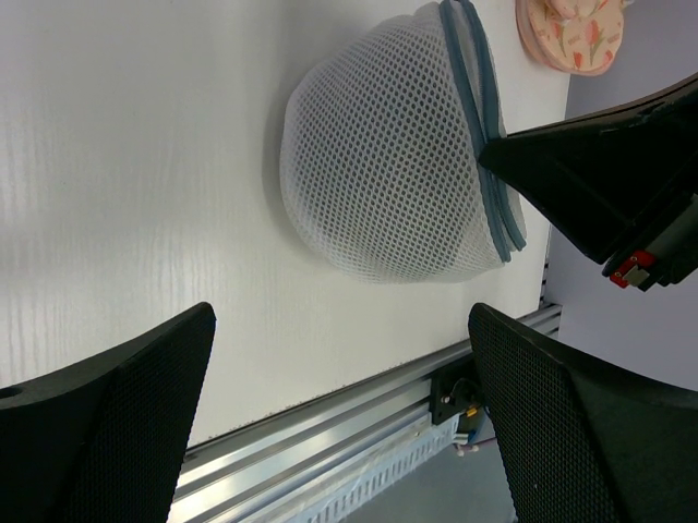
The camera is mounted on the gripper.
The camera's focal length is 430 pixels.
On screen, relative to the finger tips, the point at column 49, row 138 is higher.
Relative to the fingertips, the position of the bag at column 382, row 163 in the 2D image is higher.
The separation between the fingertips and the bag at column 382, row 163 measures 12 centimeters.
